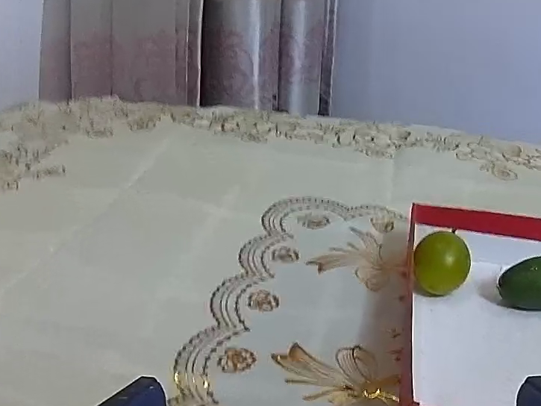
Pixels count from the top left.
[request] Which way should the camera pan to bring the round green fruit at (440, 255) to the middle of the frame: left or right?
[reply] right
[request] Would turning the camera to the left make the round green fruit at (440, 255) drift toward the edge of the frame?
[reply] yes
